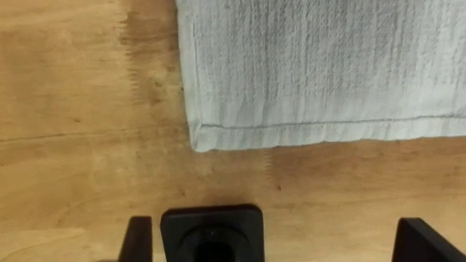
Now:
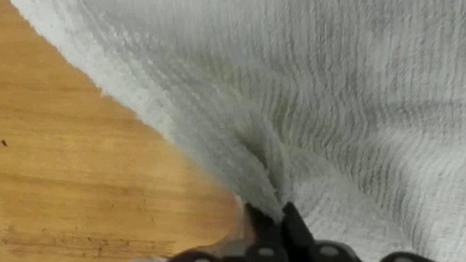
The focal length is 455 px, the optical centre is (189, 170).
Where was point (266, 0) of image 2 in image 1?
out of view
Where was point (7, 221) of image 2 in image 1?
[123, 6]
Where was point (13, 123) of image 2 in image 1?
out of view
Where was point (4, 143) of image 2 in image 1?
out of view
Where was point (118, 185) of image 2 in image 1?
out of view
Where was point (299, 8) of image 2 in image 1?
out of view
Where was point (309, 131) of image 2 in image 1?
out of view
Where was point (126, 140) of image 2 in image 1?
out of view
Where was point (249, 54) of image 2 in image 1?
out of view
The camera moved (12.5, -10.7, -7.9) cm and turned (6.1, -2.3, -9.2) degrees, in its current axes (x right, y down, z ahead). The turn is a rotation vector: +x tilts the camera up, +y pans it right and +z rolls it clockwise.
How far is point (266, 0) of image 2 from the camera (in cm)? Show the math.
Same point in image 1: out of view, so can't triangulate
Depth by eye: about 23.9 cm
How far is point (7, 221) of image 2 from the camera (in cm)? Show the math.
Same point in image 1: (123, 6)
Lens distortion: small
With the camera's turn undone = (123, 6) rotated by (-6.1, 2.3, 9.2) degrees = (166, 53)
Shift in y = 53 - 221 = -168 px
Pixels from centre = 53 - 170 = -117 px
Depth = (focal length * move down - pixels from centre * move ahead) / shift = (455 * (-10.7) - (-117) * (-7.9)) / (-168) = (-4868.5 - 924.3) / (-168) = -5792.8 / (-168) = 34.5 cm
